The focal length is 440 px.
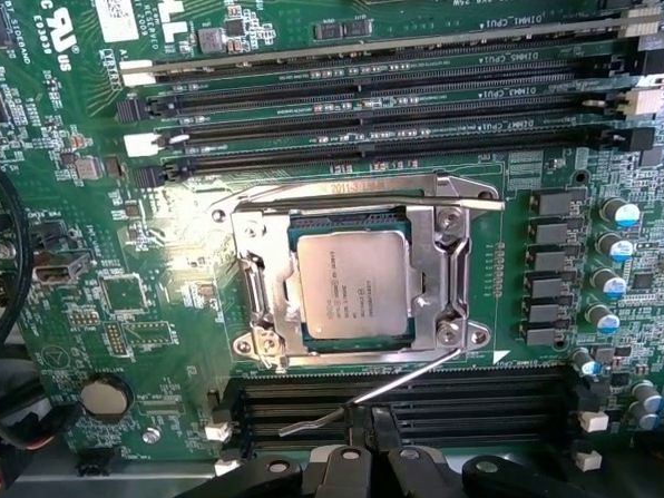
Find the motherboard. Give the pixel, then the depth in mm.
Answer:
(113,350), 188 mm

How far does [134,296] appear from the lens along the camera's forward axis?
177mm

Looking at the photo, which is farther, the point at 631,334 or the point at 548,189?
the point at 631,334

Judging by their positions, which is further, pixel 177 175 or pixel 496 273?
pixel 496 273

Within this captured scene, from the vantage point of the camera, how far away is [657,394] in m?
0.172

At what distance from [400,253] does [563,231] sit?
0.184ft

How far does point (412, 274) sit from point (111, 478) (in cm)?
17.4

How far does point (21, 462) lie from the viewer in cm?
18.1

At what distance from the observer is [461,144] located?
5.72 inches

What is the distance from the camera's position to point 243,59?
0.118 meters

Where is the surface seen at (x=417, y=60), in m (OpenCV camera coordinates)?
(0.027, -0.059, 0.138)

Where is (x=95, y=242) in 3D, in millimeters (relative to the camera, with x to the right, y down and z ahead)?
(-92, -3, 170)

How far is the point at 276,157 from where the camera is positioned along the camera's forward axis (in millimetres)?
150

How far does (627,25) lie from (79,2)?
0.523 feet

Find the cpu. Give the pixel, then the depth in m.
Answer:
(353, 282), 0.160 m

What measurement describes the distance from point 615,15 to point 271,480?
157mm

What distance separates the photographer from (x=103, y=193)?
0.162m

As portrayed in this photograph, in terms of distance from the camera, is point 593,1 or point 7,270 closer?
point 593,1

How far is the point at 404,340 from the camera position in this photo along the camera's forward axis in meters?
0.174
